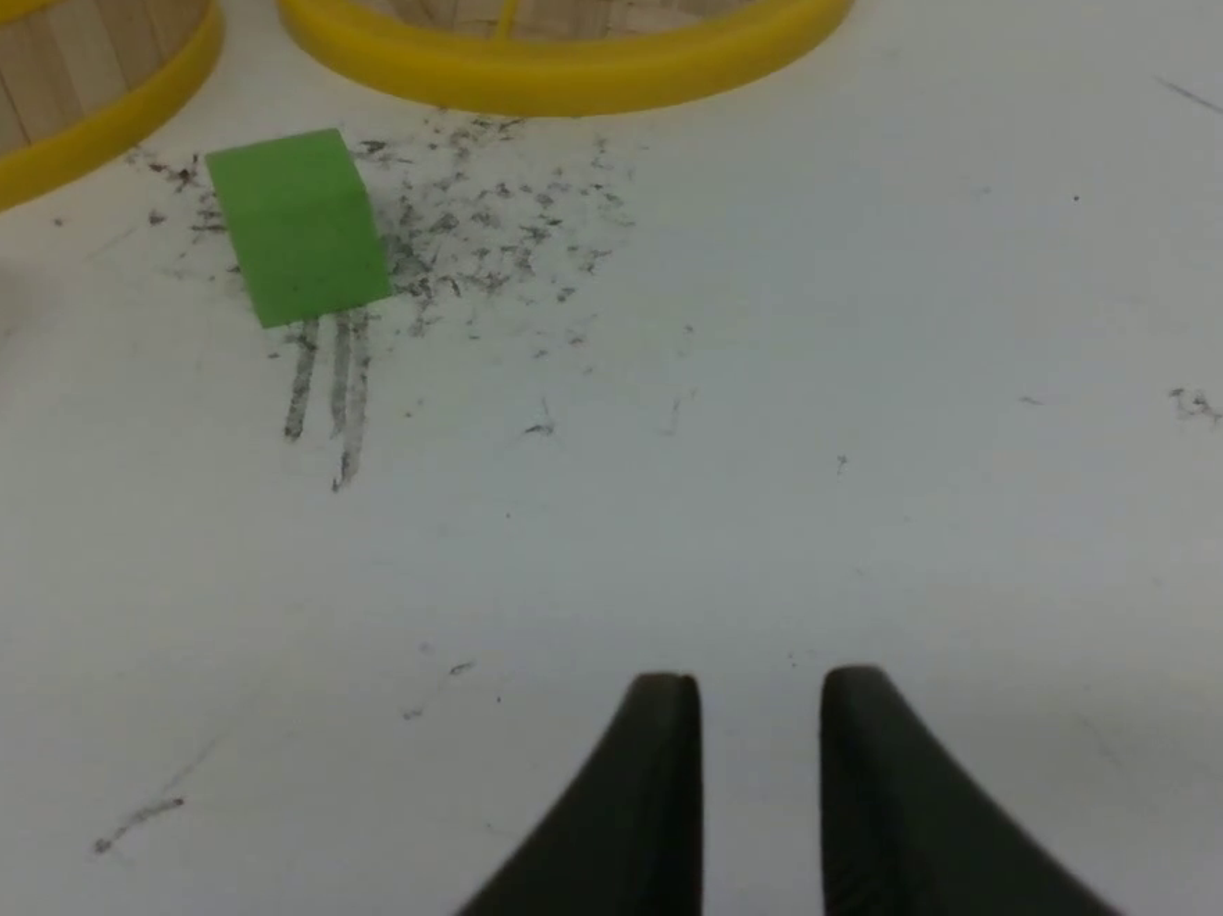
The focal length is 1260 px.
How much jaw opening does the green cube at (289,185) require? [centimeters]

Somewhere near 3.5 cm.

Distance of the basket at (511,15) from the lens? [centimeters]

It's about 41.1 cm away.

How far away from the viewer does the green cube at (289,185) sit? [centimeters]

It's about 32.0 cm away.

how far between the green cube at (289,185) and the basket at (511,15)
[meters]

Around 0.125 m.

